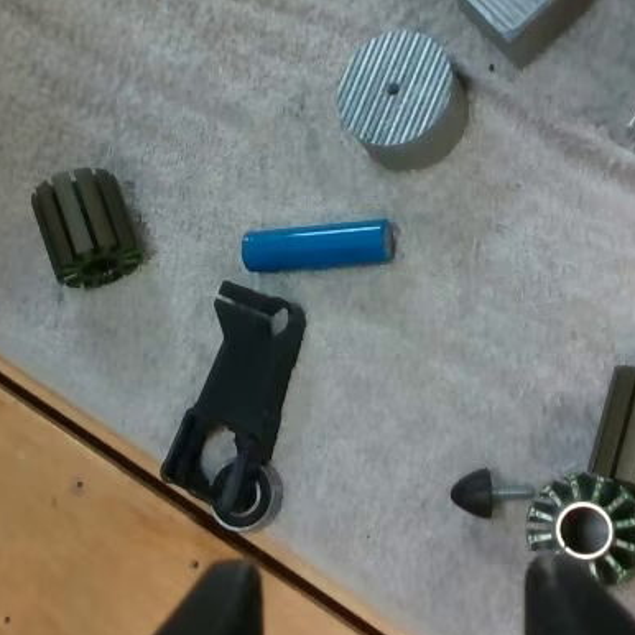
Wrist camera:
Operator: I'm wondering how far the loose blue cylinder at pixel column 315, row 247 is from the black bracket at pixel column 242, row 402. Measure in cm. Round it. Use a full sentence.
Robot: The estimated distance from the loose blue cylinder at pixel column 315, row 247 to the black bracket at pixel column 242, row 402 is 7 centimeters.
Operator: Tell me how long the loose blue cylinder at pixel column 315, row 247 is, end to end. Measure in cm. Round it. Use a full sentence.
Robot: In real life, the loose blue cylinder at pixel column 315, row 247 is about 7 centimeters long.
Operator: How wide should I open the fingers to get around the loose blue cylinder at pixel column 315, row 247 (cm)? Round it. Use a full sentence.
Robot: Edge to edge, the loose blue cylinder at pixel column 315, row 247 spans 2 centimeters.
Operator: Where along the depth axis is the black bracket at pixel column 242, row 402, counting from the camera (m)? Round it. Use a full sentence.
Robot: In this image, the depth of the black bracket at pixel column 242, row 402 is roughly 0.42 meters.
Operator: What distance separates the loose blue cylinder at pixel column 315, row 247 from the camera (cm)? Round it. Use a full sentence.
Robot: The loose blue cylinder at pixel column 315, row 247 sits 42 centimeters from the camera.
